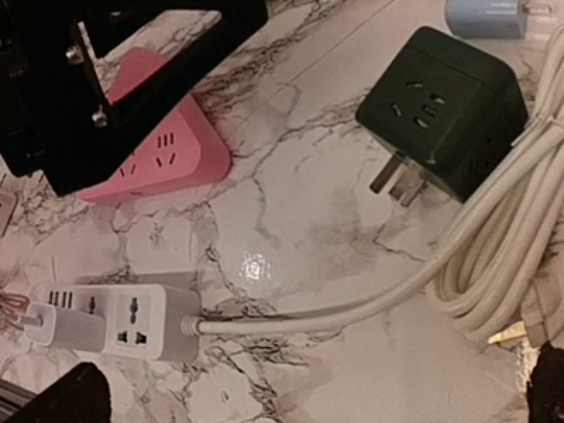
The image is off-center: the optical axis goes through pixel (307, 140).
Give me the signed offset of the pink triangular power strip from the camera along each of the axes x right, y down, z forward, in cm. -> -8.2, 0.8, 31.4
